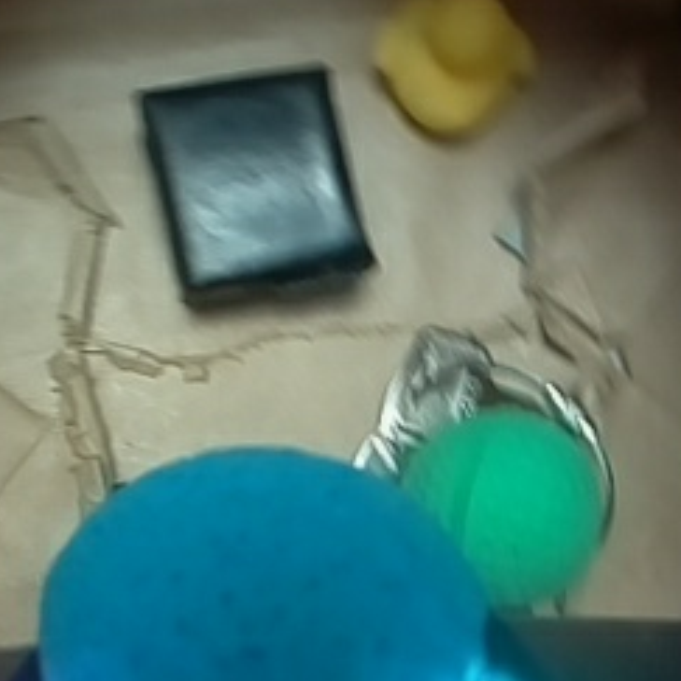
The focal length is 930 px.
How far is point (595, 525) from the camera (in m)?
0.186
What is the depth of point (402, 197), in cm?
23.2
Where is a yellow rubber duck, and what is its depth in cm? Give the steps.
Location: (452, 57)
Endpoints: (401, 4), (502, 105)
Size in pixels = √((502 − 401)² + (105 − 4)²) = 143 px
Physical size ≈ 3.6 cm
Depth = focal length × physical size ÷ size in pixels = 930 × 3.6 ÷ 143 = 23.4 cm
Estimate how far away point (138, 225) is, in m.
0.229
